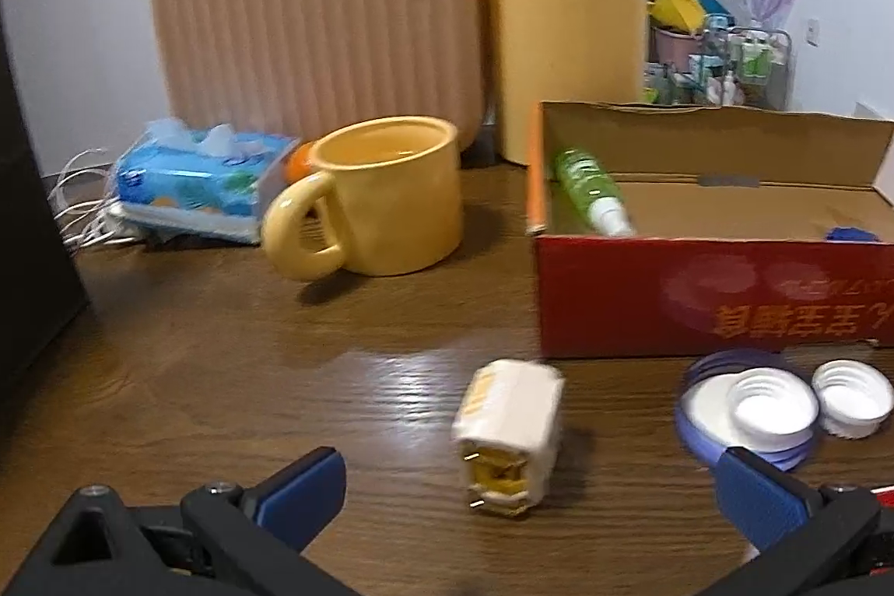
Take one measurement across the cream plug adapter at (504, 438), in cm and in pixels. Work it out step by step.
Actual size: about 6.1 cm
Endpoints: (497, 514), (513, 360)
Size in pixels = sqrt((513 - 497)^2 + (514 - 360)^2) = 155 px
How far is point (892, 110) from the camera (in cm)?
119.2
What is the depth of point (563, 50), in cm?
43.8
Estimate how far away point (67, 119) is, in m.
2.501
